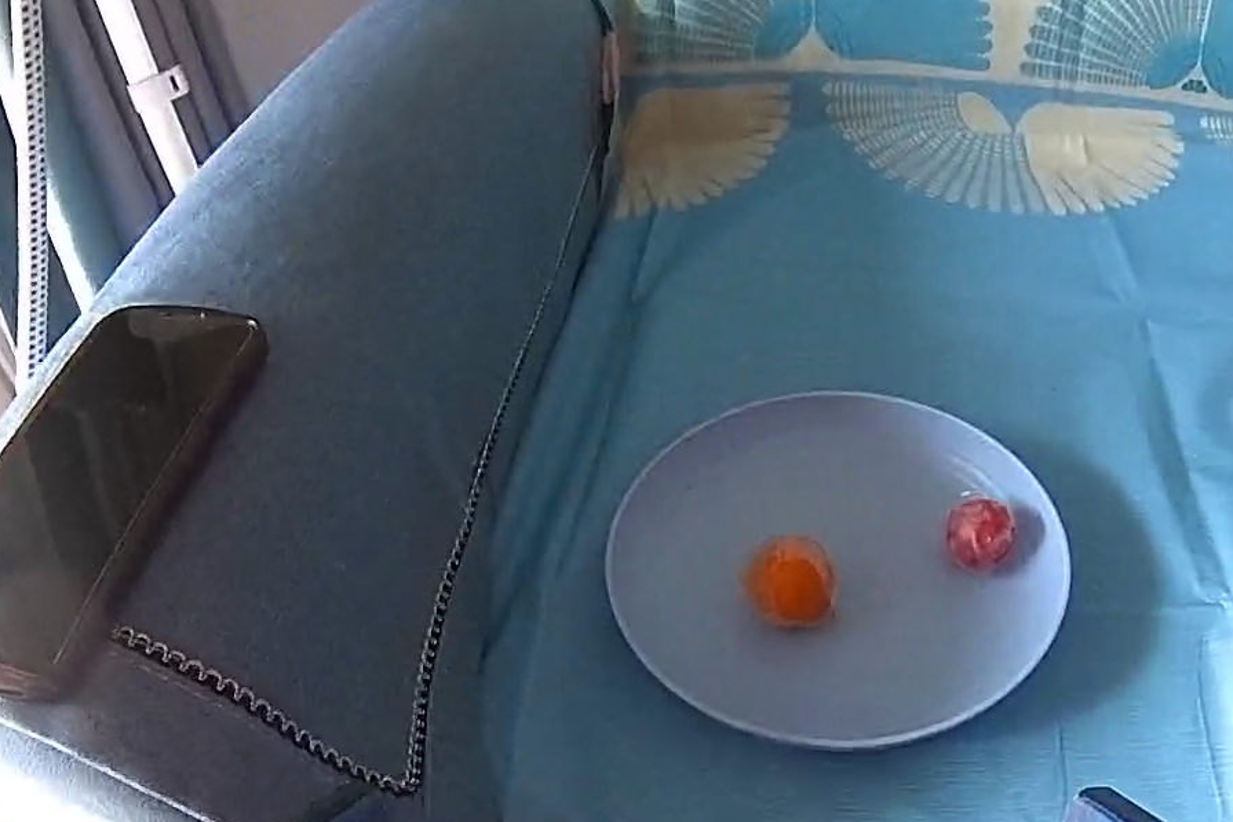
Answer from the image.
If a robot sorting these two by position mixed up its rule and ordered them right-to-left instead of left-to-right, which comes first, the mottled pink-red round fruit at <982, 530> or the black smartphone?
1. the mottled pink-red round fruit 2. the black smartphone
=> 1
In the OpenGL convention, where the camera looks down the negative z axis, which object has the more negative z value, the black smartphone or the round orange fruit at <790, 578>?
1. the round orange fruit 2. the black smartphone
=> 1
Going sideways from the left border of the picture to the round orange fruit at <790, 578>, would the path cross the mottled pink-red round fruit at <982, 530>'s horizontal position?
1. yes 2. no
=> 2
From the camera's view, does putting your hand on the left side of the round orange fruit at <790, 578> and pushing move the round orange fruit at <790, 578> toward the black smartphone?
1. no 2. yes
=> 1
